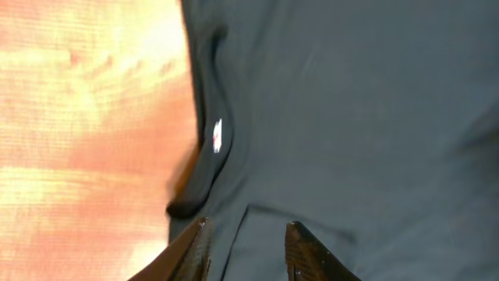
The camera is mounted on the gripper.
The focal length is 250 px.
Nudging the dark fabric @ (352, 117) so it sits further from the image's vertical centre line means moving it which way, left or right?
right
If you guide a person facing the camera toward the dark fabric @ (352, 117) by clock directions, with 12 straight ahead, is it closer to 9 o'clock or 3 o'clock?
9 o'clock
